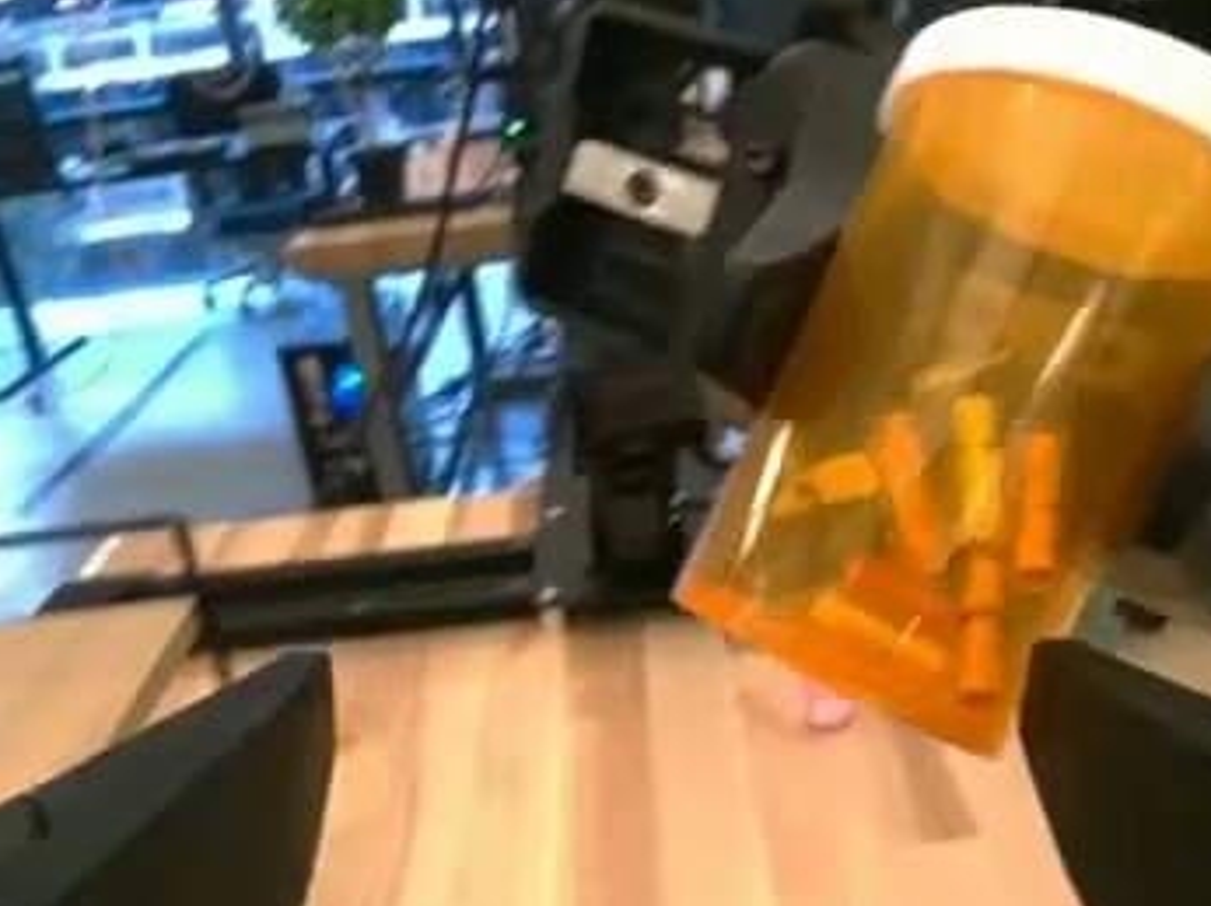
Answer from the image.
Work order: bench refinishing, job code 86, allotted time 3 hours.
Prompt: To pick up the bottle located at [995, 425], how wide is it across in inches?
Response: 1.5 inches

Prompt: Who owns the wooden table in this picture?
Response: I can't tell who owns the table from a photo.

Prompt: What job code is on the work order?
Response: Job code 86

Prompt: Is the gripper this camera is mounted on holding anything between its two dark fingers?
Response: No, its fingers are open with nothing clearly gripped between them.

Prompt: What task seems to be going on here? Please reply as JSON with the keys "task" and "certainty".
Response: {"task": "handling a pill bottle above a wooden table with robot grippers", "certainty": "moderate"}

